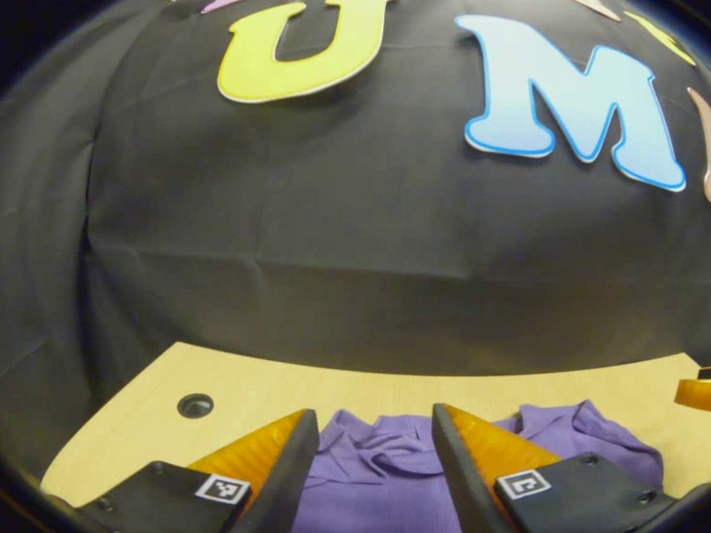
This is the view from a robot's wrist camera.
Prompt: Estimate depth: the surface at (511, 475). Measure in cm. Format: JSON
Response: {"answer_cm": 5.7}

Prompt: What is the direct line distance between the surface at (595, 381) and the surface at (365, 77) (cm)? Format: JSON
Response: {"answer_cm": 70.9}

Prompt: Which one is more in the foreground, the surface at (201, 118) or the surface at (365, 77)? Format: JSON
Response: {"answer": "surface at (365, 77)"}

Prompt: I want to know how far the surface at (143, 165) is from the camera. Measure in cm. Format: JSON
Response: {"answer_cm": 49.3}

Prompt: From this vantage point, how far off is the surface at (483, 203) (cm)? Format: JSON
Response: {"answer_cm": 36.4}

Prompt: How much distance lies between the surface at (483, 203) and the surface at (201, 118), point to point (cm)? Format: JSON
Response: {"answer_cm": 53.1}

